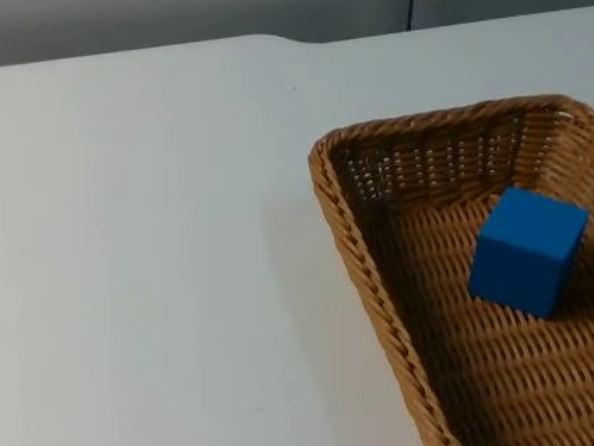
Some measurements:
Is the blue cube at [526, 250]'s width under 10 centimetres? yep
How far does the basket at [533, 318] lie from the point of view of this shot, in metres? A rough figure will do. It's roughly 0.53 metres from the lens.
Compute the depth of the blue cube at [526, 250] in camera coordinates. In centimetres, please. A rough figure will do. Depth: 49 centimetres.
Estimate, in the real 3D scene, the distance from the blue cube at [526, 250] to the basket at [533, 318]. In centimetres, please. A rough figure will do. Estimated: 5 centimetres.
